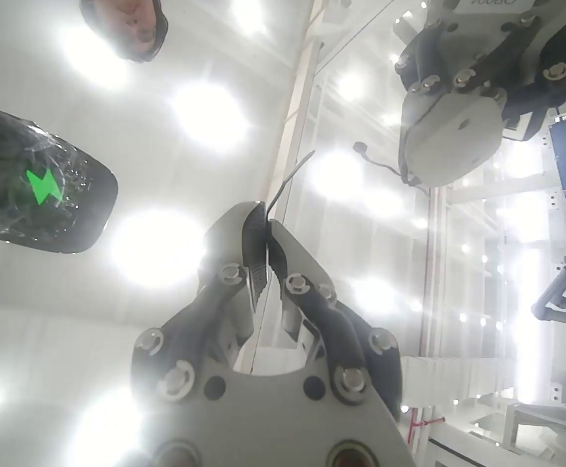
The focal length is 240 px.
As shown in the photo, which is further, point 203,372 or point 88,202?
point 88,202

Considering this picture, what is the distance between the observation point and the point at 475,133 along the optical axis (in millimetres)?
106

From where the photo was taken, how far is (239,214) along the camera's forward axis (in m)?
0.115

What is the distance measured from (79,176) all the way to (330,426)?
41.9cm

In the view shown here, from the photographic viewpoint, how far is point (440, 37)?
0.111m

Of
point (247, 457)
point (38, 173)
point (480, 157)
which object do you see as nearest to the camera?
point (247, 457)

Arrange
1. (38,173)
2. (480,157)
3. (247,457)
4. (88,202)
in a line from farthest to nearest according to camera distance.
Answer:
(88,202) > (38,173) > (480,157) > (247,457)

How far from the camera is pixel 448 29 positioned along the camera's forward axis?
110 millimetres

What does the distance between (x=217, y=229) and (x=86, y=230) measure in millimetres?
351

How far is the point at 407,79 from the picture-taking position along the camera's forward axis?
0.136 metres

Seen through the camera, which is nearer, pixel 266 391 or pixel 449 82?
pixel 266 391

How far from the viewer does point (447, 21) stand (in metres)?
0.110

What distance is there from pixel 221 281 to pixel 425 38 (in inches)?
6.10

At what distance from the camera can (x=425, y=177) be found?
0.406 feet

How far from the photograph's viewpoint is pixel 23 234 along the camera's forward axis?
255 millimetres

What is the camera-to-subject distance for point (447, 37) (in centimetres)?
10.9

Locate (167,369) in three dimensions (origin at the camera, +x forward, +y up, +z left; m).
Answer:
(0.059, -0.036, 0.030)

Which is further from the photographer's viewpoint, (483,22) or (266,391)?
(483,22)

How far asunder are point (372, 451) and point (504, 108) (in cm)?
14.3

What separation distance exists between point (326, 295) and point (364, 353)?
0.023 metres

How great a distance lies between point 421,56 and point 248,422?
0.168m

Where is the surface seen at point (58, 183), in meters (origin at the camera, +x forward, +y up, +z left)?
(0.278, 0.065, 0.296)

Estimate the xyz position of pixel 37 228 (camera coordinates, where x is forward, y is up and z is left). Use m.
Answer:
(0.263, 0.005, 0.309)
